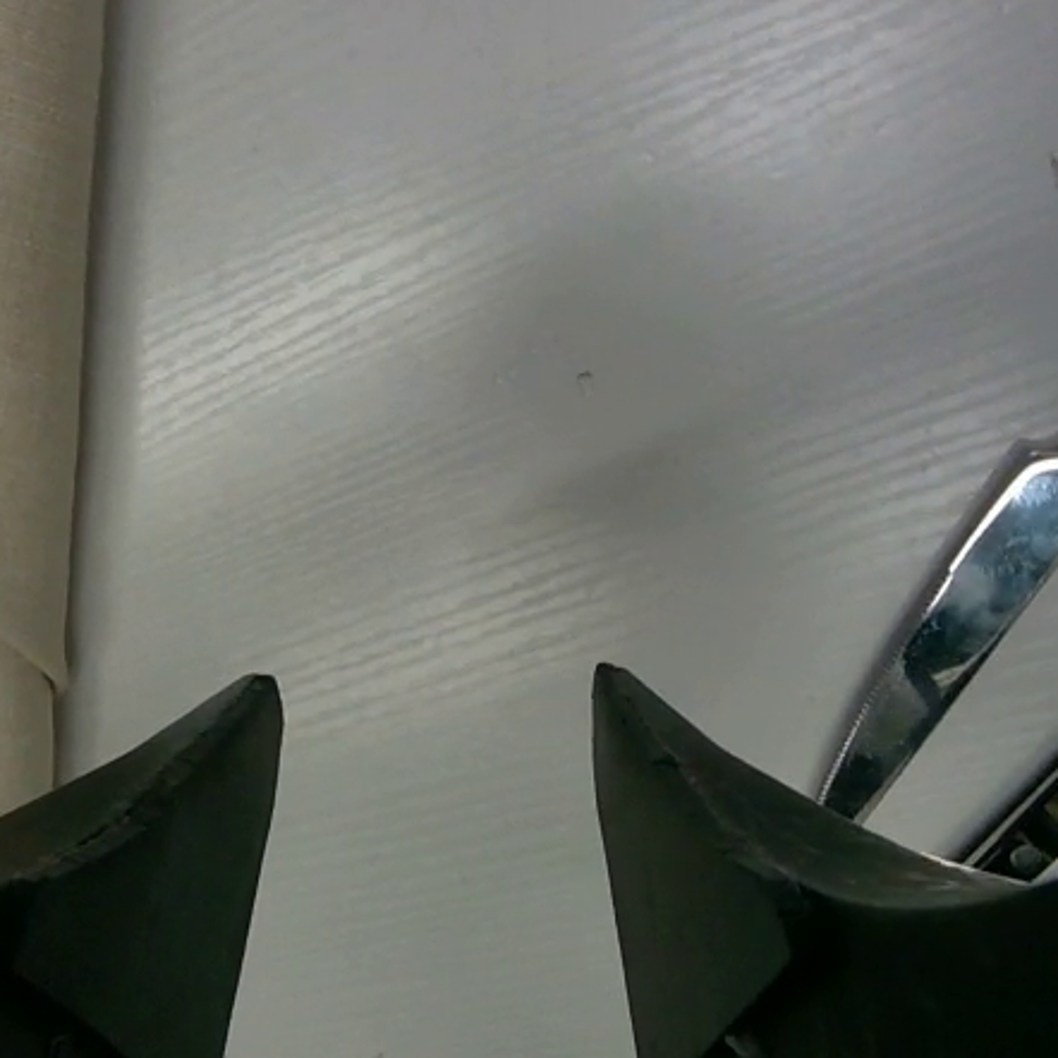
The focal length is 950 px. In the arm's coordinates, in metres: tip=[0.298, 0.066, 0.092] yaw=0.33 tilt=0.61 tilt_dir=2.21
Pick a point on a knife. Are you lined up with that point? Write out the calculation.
Knife: pixel (1049, 491)
Spot straight below the gripper: (508, 569)
Gap right in the image ≈ 0.108 m
Gap up in the image ≈ 0.022 m
Image right, in the arm's axes = (cos(yaw), sin(yaw)) = (cos(0.33), sin(0.33)) = (0.946, 0.324)
Image up, in the arm's axes = (-sin(yaw), cos(yaw)) = (-0.324, 0.946)
Move = gap right × image right + gap up × image up = 0.108 × (0.946, 0.324) + 0.022 × (-0.324, 0.946) = (0.095, 0.056) m
Target = tip + move = (0.298, 0.066) + (0.095, 0.056) = (0.393, 0.122) m
Length of the move = √(0.095² + 0.056²) = 0.110 m
Lined up (within 0.02 m)? 0.110 ≥ 0.02, so no
